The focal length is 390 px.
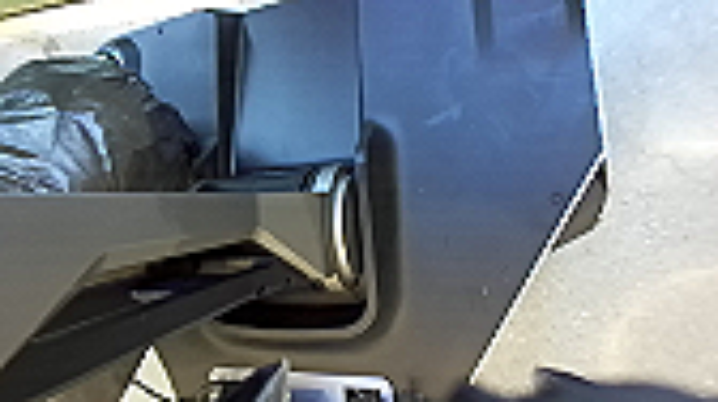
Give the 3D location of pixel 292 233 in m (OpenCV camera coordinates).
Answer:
(-0.049, 0.024, 0.293)

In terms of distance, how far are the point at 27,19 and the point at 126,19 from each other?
0.30 metres

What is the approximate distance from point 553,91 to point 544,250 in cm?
14.9

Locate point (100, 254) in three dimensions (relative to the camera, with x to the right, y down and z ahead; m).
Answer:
(-0.104, 0.022, 0.156)

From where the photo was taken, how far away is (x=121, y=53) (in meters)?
0.52

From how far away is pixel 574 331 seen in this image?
62.7 centimetres

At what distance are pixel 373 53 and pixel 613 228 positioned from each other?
1.542ft

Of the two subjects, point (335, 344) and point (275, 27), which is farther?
point (275, 27)

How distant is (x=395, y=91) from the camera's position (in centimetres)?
40.6

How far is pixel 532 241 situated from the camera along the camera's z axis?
0.36m

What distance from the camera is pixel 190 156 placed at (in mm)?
411

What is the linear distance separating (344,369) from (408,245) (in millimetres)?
146

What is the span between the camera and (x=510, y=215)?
1.208 ft

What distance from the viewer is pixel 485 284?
0.37 metres

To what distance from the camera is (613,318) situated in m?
0.61

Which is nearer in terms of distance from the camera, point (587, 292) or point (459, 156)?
point (459, 156)

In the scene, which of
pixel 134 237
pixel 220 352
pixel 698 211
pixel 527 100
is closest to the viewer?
pixel 134 237

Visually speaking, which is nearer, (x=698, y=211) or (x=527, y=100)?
(x=527, y=100)

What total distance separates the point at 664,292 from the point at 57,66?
81.1 centimetres

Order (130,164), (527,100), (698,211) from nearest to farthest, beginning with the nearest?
(130,164)
(527,100)
(698,211)

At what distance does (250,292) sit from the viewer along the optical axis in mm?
258

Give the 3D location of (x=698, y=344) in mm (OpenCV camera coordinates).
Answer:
(511, 215, 578)

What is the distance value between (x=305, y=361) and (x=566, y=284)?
449 mm
